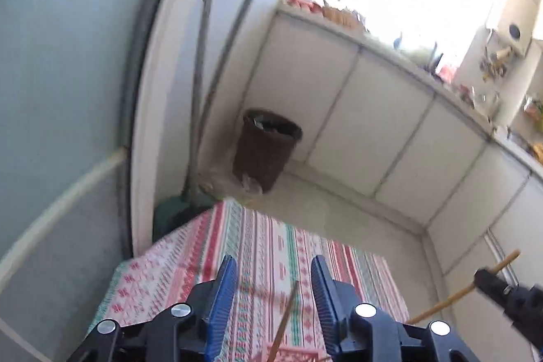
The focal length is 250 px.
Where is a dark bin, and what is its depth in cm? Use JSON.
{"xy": [268, 141], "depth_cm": 91.8}
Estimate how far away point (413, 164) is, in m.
1.114
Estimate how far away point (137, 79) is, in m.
0.231
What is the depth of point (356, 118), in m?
1.066
